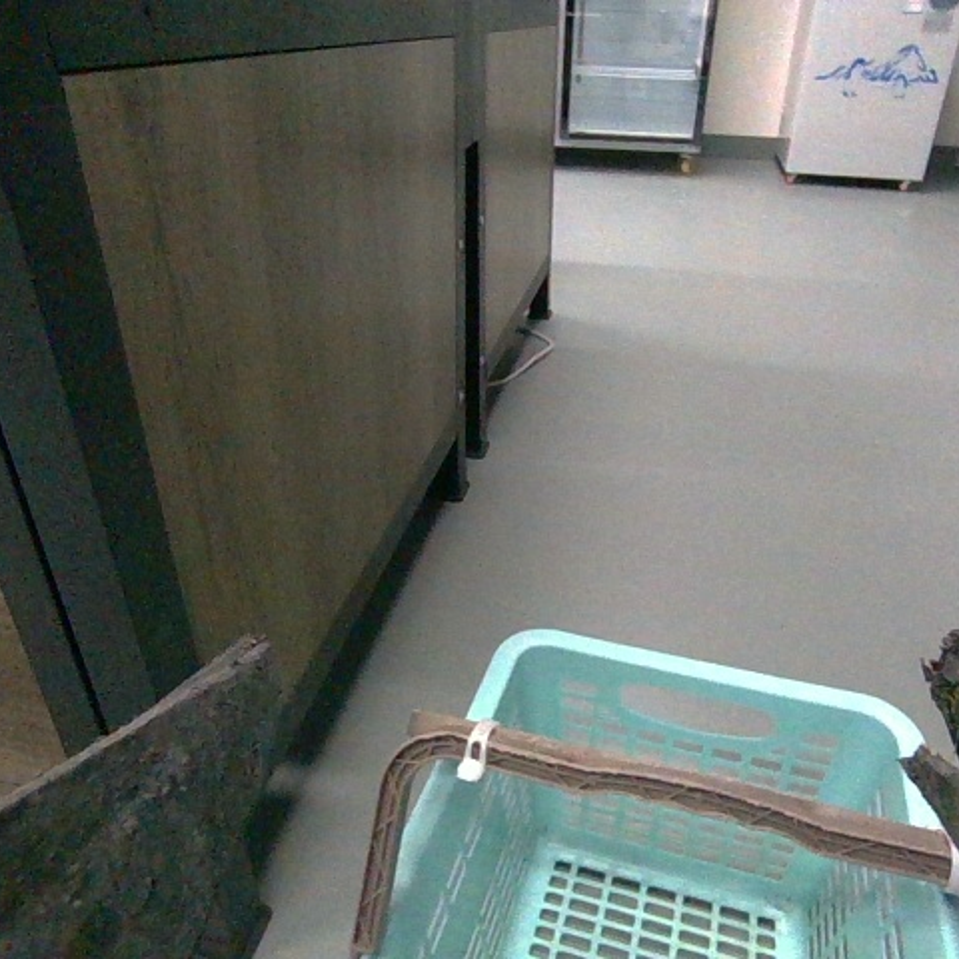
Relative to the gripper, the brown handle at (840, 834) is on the right.
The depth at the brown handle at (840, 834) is 31.3 cm.
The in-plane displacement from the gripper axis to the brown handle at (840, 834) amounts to 11.7 cm to the right and 20.5 cm down.
